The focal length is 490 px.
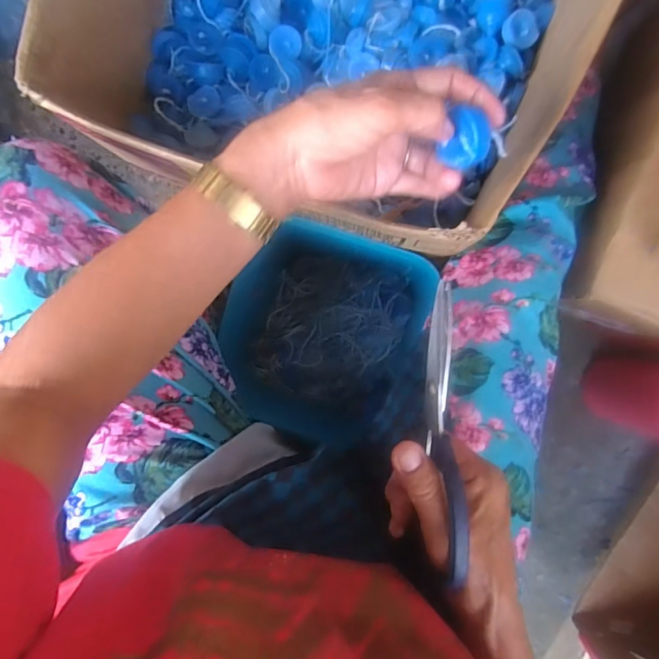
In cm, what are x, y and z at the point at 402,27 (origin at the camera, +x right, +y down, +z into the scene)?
(7.8, -32.2, 51.8)

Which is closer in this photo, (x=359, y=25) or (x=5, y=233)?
(x=5, y=233)

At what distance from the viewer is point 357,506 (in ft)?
1.088

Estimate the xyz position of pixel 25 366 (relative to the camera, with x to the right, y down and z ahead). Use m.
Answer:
(-0.154, 0.019, 0.247)

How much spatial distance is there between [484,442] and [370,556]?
0.414 feet

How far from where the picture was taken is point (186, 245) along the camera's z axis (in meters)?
0.268

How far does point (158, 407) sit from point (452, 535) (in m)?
0.222

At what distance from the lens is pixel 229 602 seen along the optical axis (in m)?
0.203

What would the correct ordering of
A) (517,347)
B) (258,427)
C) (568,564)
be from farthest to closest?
(568,564) → (258,427) → (517,347)

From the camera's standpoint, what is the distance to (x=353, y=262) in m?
0.572

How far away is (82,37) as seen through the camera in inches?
16.76

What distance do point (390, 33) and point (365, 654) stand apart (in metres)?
0.552

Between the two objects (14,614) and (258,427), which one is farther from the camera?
(258,427)

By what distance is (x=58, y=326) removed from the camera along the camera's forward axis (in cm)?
24.9

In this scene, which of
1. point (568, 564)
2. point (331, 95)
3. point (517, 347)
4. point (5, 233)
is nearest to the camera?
point (331, 95)

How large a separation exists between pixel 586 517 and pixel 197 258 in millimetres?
611

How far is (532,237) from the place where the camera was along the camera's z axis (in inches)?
15.98

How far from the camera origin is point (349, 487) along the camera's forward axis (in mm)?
344

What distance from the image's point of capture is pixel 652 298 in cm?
41.6

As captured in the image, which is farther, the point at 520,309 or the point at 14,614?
the point at 520,309

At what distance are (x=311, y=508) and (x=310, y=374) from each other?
0.758 feet

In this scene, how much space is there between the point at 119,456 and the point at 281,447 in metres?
0.135

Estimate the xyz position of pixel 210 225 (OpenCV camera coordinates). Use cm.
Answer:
(-6.6, -5.8, 27.1)
